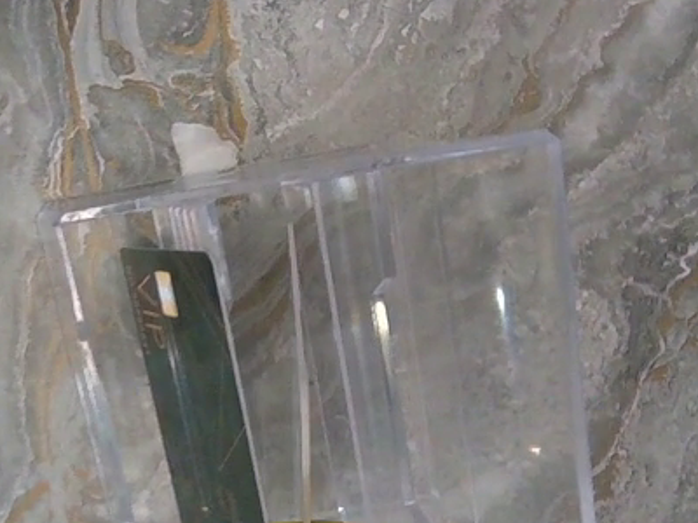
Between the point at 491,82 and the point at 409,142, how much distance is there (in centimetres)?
2.7

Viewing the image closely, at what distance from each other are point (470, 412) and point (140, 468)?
99 millimetres

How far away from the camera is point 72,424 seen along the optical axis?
0.189 meters

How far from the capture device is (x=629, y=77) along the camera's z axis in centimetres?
19.5

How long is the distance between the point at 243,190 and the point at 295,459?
0.267 ft

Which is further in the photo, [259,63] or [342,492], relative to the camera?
[342,492]

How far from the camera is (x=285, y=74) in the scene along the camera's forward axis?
183 millimetres

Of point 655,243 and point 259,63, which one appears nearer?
point 259,63

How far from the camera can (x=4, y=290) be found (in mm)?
181

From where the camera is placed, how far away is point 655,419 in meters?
0.212

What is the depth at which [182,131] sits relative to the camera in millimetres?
181

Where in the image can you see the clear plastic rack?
(465,372)

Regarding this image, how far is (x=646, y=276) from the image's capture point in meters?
0.204

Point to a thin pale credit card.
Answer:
(301, 389)

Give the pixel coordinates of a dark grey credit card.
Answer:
(189,389)

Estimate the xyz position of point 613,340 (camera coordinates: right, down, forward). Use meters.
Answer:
(0.077, 0.024, 0.206)

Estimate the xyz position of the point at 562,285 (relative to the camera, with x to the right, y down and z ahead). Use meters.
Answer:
(0.061, 0.007, 0.202)

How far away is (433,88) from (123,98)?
0.083 meters

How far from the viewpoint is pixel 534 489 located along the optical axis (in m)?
0.210
